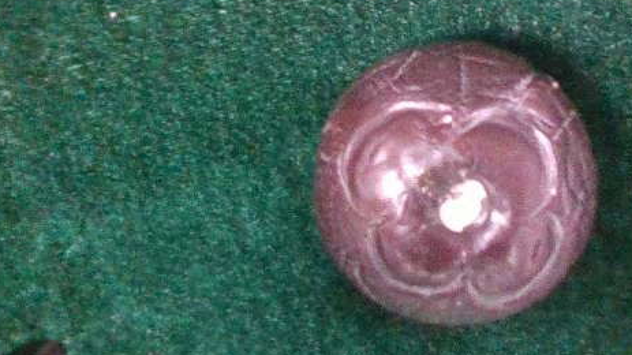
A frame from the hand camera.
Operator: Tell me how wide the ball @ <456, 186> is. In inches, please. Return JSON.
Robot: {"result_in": 2.2}
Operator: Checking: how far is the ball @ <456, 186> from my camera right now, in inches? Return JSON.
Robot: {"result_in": 6.0}
